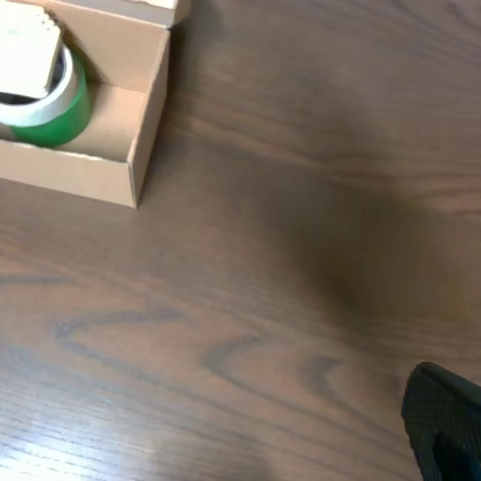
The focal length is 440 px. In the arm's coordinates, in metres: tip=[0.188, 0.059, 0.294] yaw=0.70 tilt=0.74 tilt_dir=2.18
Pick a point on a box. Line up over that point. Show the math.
Box: pixel (116, 28)
Where the gripper would land: (166, 382)
Offset right in the picture ≈ -0.054 m
Offset up in the picture ≈ 0.293 m
Picture right, in the arm's axes = (cos(yaw), sin(yaw)) = (cos(0.70), sin(0.70)) = (0.765, 0.644)
Picture up, in the arm's axes = (-sin(yaw), cos(yaw)) = (-0.644, 0.765)
Move = offset right × picture right + offset up × picture up = -0.054 × (0.765, 0.644) + 0.293 × (-0.644, 0.765) = (-0.230, 0.189) m
Target = tip + move = (0.188, 0.059) + (-0.230, 0.189) = (-0.042, 0.248) m
Distance to move = √((-0.230)² + 0.189²) = 0.298 m
Lined up before moving (within 0.02 m)? 0.298 ≥ 0.02, so no
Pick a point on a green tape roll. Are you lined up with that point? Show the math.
Green tape roll: pixel (48, 134)
Where the gripper would land: (166, 382)
Offset right in the picture ≈ -0.116 m
Offset up in the picture ≈ 0.216 m
Picture right, in the arm's axes = (cos(yaw), sin(yaw)) = (cos(0.70), sin(0.70)) = (0.765, 0.644)
Picture up, in the arm's axes = (-sin(yaw), cos(yaw)) = (-0.644, 0.765)
Move = offset right × picture right + offset up × picture up = -0.116 × (0.765, 0.644) + 0.216 × (-0.644, 0.765) = (-0.228, 0.091) m
Target = tip + move = (0.188, 0.059) + (-0.228, 0.091) = (-0.040, 0.150) m
Distance to move = √((-0.228)² + 0.091²) = 0.245 m
Lined up (within 0.02 m)? 0.245 ≥ 0.02, so no
